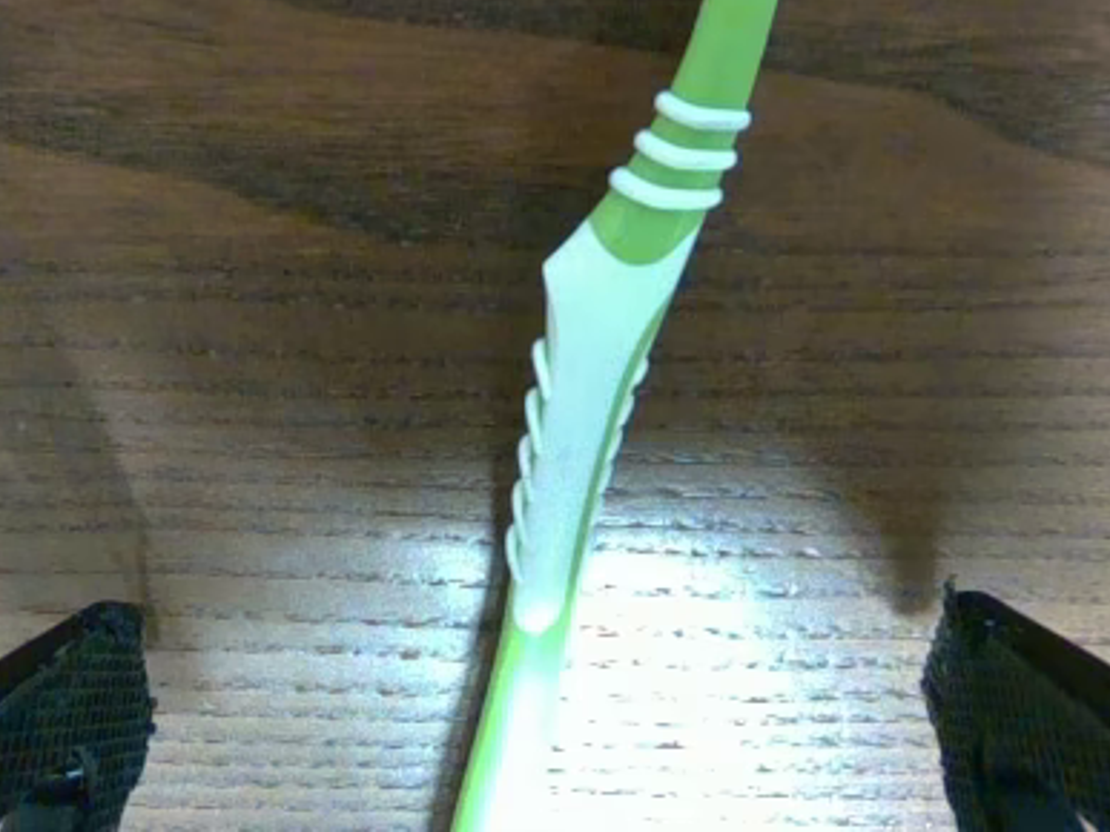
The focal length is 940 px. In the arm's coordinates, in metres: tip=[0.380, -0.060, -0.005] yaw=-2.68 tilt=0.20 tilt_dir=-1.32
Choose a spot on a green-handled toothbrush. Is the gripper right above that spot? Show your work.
Green-handled toothbrush: at (618, 262)
Spot straight below the gripper: (510, 647)
Error right in the picture ≈ 0.009 m
Error up in the picture ≈ 0.041 m
Picture right, in the arm's axes = (cos(yaw), sin(yaw)) = (cos(-2.68), sin(-2.68)) = (-0.895, -0.445)
Picture up, in the arm's axes = (-sin(yaw), cos(yaw)) = (0.445, -0.895)
Move = error right * picture right + error up * picture up = 0.009 * (-0.895, -0.445) + 0.041 * (0.445, -0.895) = (0.010, -0.041) m
Goal = tip + move = (0.380, -0.060) + (0.010, -0.041) = (0.390, -0.101) m
Length of the move = sqrt(0.010^2 + (-0.041)^2) = 0.042 m
Lined up (within 0.02 m)? 0.042 >= 0.02, so no
